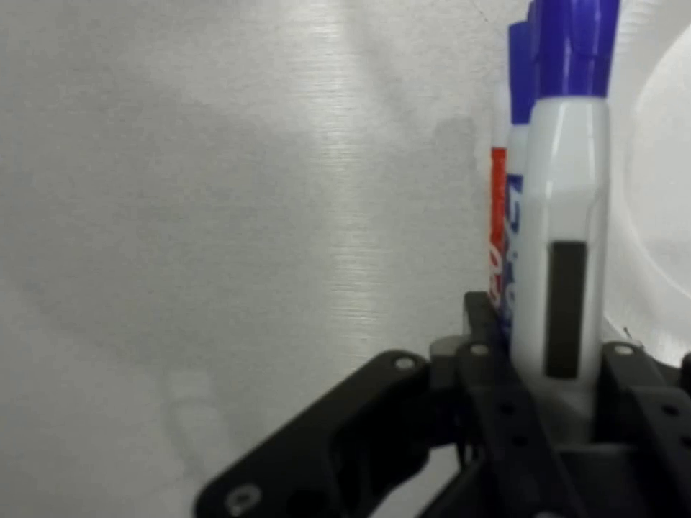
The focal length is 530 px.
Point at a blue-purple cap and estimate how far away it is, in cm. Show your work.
Position in the image: (577, 22)
Edge pixels: (537, 49), (612, 49)
Span in the image = 612 − 537 = 75 px
Real span ≈ 1.5 cm
Depth = focal length × real span ÷ span in the image = 530 × 1.5 ÷ 75 = 10.6 cm
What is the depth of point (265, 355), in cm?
31.9
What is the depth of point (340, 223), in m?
0.277
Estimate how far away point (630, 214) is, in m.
0.233
